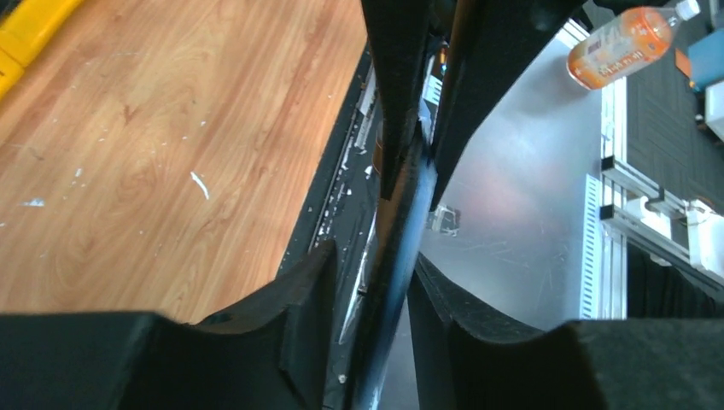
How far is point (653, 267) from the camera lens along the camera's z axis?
0.751m

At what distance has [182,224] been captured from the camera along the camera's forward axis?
375mm

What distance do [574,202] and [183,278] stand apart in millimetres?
643

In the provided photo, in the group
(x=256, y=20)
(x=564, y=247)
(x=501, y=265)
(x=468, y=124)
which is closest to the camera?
(x=468, y=124)

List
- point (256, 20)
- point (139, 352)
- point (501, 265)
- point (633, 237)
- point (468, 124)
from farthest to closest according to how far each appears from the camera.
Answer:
1. point (633, 237)
2. point (501, 265)
3. point (256, 20)
4. point (468, 124)
5. point (139, 352)

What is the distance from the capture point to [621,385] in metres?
0.030

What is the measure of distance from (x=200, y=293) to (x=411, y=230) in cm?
33.4

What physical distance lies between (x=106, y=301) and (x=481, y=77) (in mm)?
380

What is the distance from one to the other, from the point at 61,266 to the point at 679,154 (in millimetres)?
3594

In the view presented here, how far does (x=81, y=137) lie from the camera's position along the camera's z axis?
352mm

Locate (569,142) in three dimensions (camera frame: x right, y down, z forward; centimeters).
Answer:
(38.6, -12.8, 70.5)

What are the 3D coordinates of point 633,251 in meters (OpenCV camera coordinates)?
(0.528, 0.085, 0.725)

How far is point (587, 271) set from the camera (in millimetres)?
643

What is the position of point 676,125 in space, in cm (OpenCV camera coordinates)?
(240.0, -64.5, 283.8)

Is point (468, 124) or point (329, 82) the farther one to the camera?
point (329, 82)

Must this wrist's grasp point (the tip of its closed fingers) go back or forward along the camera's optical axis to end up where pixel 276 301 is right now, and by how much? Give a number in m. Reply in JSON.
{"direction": "back", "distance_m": 0.061}

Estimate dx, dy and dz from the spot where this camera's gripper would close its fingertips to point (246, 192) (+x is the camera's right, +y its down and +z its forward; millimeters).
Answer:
(-136, -37, 262)

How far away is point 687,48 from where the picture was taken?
10.757 feet

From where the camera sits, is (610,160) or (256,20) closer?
(256,20)

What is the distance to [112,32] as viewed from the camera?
0.386 meters

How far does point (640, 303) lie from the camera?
69.7 cm

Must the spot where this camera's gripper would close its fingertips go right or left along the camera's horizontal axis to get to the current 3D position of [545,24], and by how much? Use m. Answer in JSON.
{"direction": "right", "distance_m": 0.035}

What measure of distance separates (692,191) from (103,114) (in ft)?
11.655

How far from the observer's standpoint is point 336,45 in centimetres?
51.3

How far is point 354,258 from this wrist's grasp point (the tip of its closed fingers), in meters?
0.304

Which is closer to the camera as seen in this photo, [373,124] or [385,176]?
[385,176]

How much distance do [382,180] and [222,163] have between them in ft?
1.098
